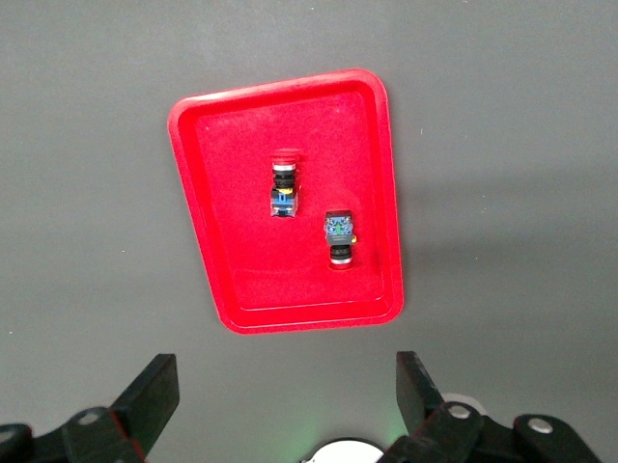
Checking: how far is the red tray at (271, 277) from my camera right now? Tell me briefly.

That's 54 cm.

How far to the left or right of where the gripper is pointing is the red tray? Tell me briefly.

About 5 cm left.

